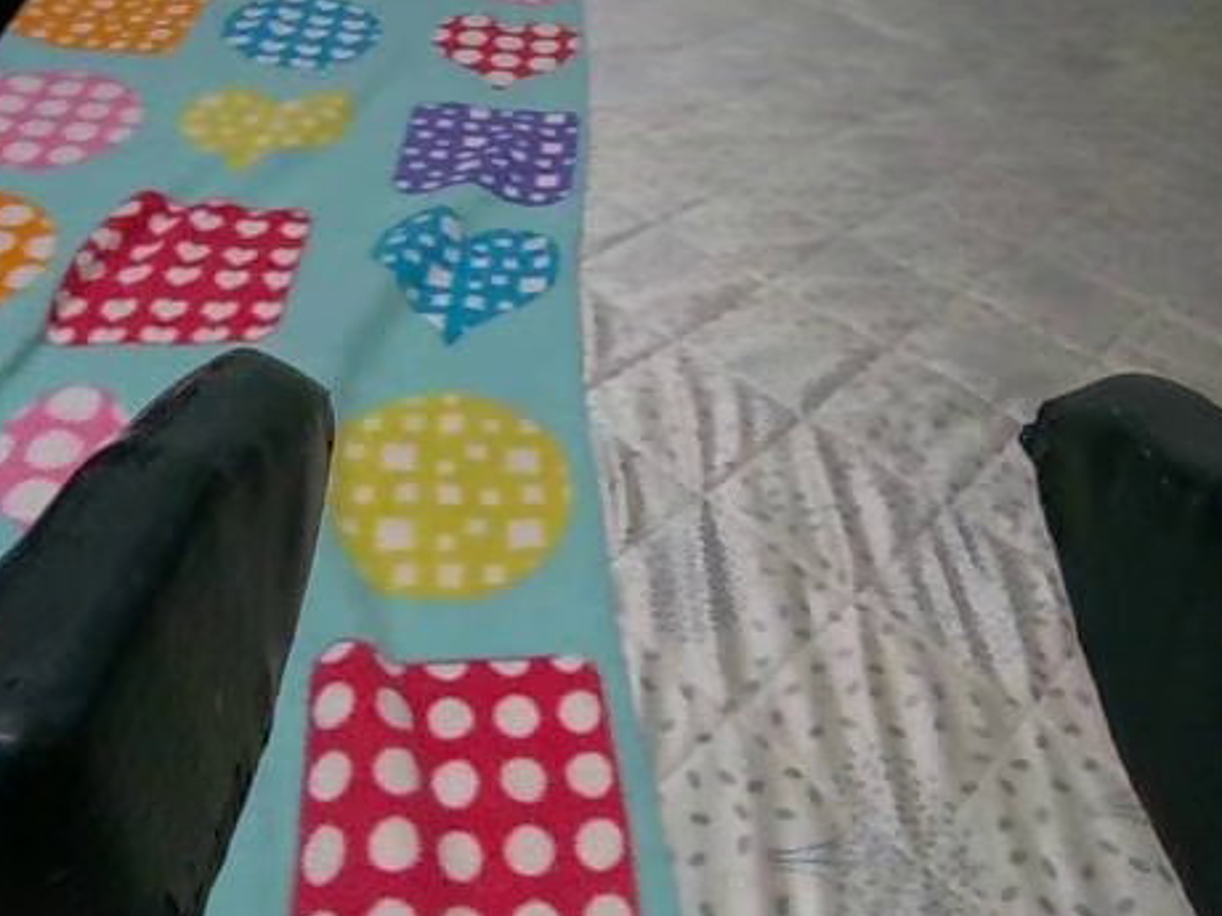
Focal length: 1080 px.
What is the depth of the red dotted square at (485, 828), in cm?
42.3
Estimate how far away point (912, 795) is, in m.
0.466
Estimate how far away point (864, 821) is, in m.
0.454
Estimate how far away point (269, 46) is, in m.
0.891
